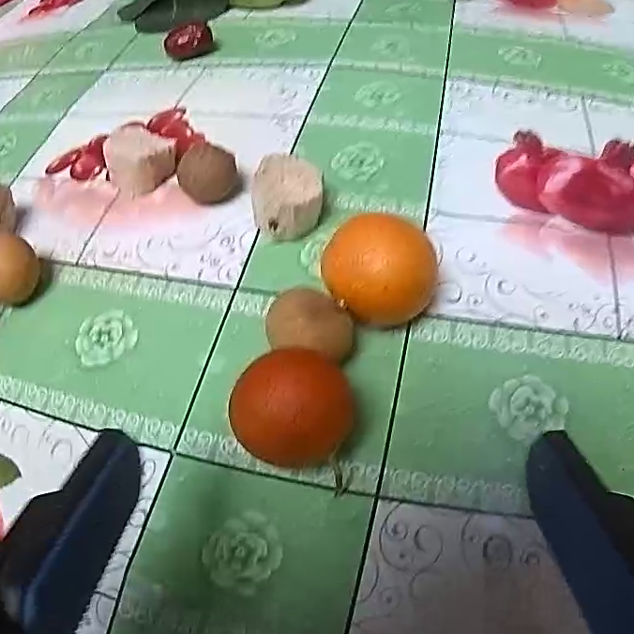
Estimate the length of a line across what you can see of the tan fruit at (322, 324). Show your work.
Actual size ≈ 2.6 cm
Edge pixels: (266, 313), (356, 332)
Size in the image = √((356 − 266)² + (332 − 313)²) = 92 px
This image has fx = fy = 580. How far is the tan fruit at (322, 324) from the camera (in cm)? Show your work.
Distance from the camera = focal length × actual size ÷ size in the image = 580 × 2.6 ÷ 92 = 16.4 cm
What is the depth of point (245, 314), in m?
0.185
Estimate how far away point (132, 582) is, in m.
0.129
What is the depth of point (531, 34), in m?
0.296
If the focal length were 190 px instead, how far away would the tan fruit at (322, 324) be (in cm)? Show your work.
Distance from the camera = focal length × actual size ÷ size in the image = 190 × 2.6 ÷ 92 = 5.4 cm
